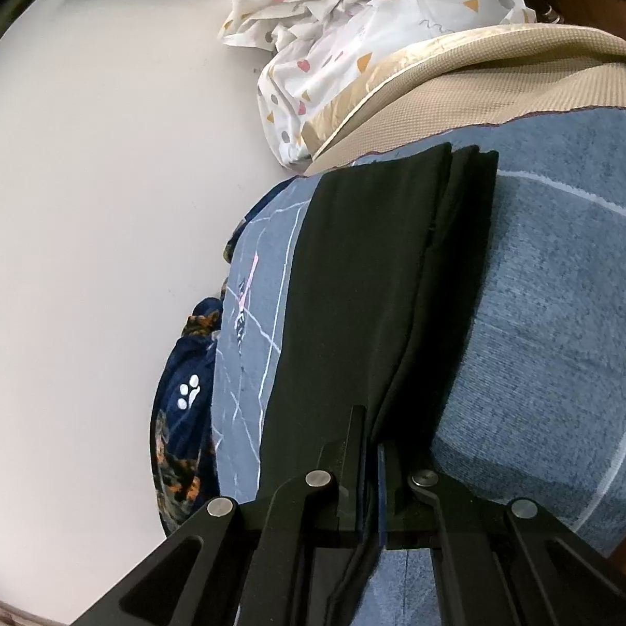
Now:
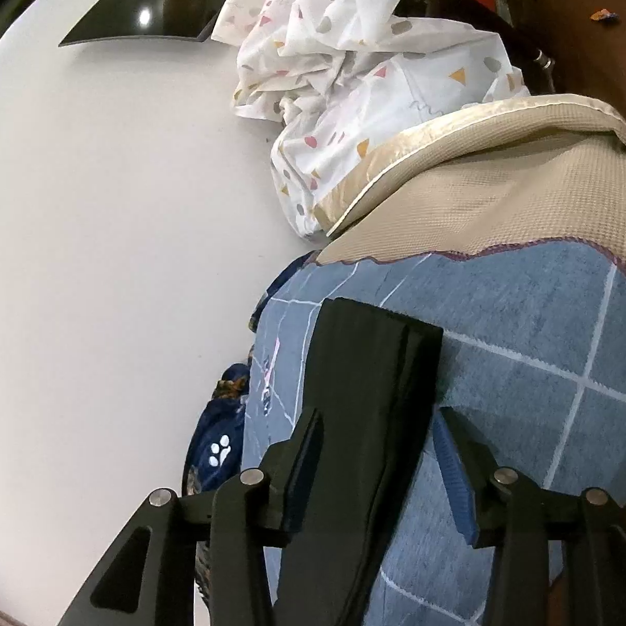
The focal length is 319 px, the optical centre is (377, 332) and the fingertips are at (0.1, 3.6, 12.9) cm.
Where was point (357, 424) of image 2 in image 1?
[367, 298]
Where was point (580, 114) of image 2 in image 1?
[605, 37]
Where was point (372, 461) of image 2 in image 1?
[393, 331]
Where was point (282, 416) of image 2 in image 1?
[259, 337]
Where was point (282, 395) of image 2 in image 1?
[259, 314]
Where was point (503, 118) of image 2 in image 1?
[524, 33]
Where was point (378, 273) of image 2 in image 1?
[384, 157]
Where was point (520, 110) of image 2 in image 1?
[541, 28]
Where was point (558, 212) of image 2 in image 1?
[599, 94]
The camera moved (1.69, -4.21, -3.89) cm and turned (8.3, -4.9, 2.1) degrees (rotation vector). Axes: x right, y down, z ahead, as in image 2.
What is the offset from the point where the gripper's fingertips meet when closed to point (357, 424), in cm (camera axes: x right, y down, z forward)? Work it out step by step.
In image 1: (367, 298)
Lens distortion: small
With the camera's turn undone = (367, 298) rotated by (-8.3, 4.9, -2.1) degrees = (394, 344)
Shift in y = 344 − 424 = -80 px
Pixels from centre = 344 − 332 = 12 px
Depth = (focal length × move down − pixels from centre × move ahead) ÷ shift = (319 × (-4.21) − 12 × (-3.89)) ÷ (-80) = (-1342.99 − (-46.68)) ÷ (-80) = -1296.31 ÷ (-80) = 16.2 cm
Right of the camera ≈ -1.1 cm
Down from the camera ≈ 4.8 cm
Offset = (right, down, depth) − fingertips = (-1.1, 4.8, 16.2) − (0.1, 3.6, 12.9) = (-1.2, 1.2, 3.3) cm
Would the fingertips close on that exact spot? no
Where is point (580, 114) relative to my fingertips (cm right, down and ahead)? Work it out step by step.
In image 1: (605, 37)
Lens distortion: too large to triangulate
Estimated depth ≈ 16.5 cm
Right of the camera ≈ 15.7 cm
Down from the camera ≈ -16.9 cm
Offset = (right, down, depth) − fingertips = (15.7, -16.9, 16.5) − (0.1, 3.6, 12.9) = (15.6, -20.5, 3.6) cm
Would the fingertips close on that exact spot? no
